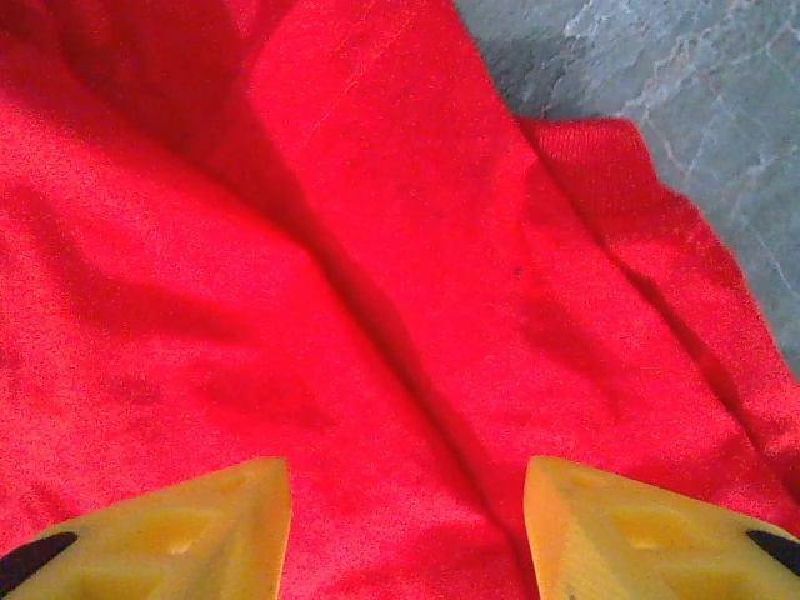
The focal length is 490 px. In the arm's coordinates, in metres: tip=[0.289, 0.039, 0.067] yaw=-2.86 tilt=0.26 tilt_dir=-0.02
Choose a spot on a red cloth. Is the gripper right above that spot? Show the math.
Red cloth: pixel (290, 240)
Spot straight below the gripper: (444, 371)
Offset right in the image ~ -0.039 m
Offset up in the image ~ 0.035 m
Image right, in the arm's axes = (cos(yaw), sin(yaw)) = (cos(-2.86), sin(-2.86)) = (-0.961, -0.278)
Image up, in the arm's axes = (-sin(yaw), cos(yaw)) = (0.278, -0.961)
Move = offset right * image right + offset up * image up = -0.039 * (-0.961, -0.278) + 0.035 * (0.278, -0.961) = (0.047, -0.023) m
Goal = tip + move = (0.289, 0.039) + (0.047, -0.023) = (0.336, 0.016) m
Length of the move = sqrt(0.047**2 + (-0.023)**2) = 0.052 m
Lined up (within 0.02 m)? 0.052 >= 0.02, so no
